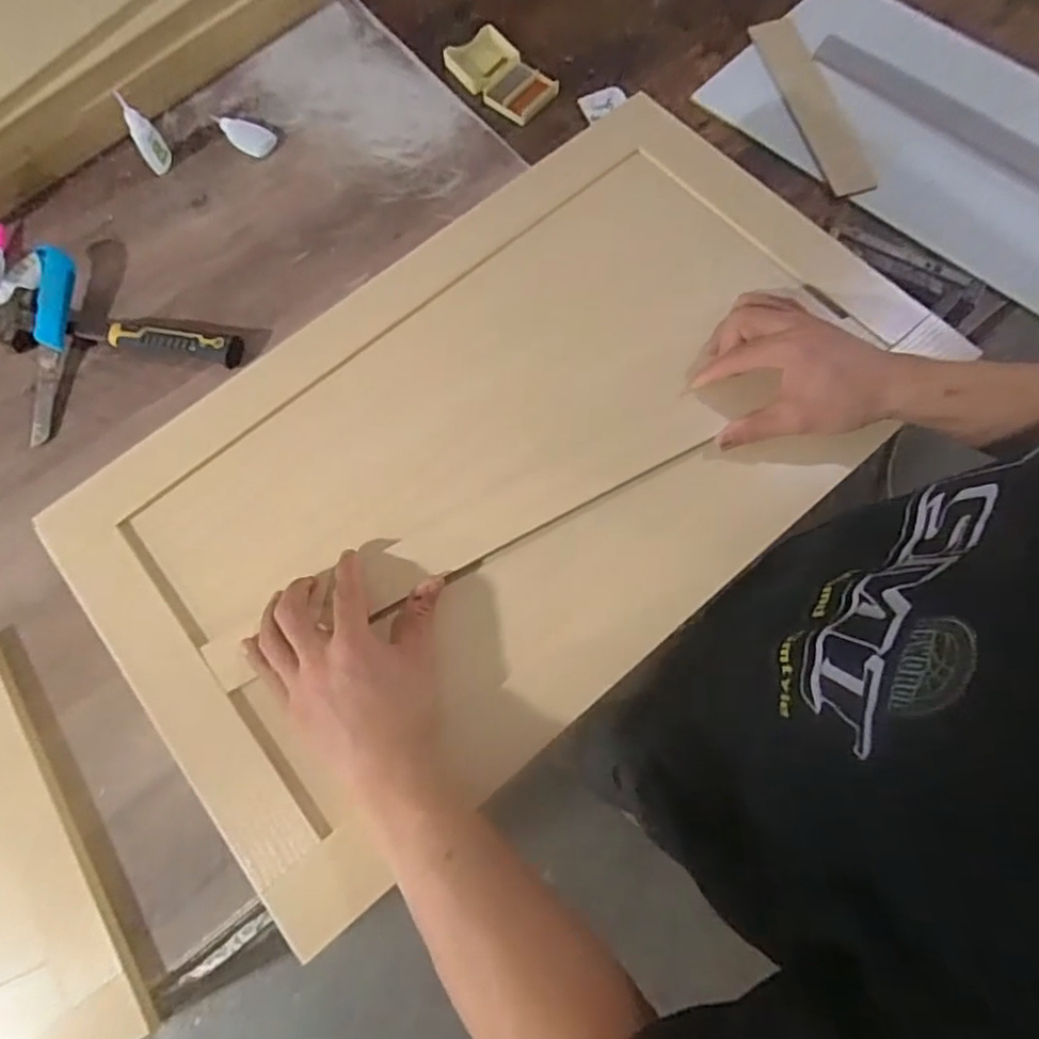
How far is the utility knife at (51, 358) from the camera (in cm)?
71.0
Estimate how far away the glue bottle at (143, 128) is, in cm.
77.0
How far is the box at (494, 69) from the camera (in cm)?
81.9
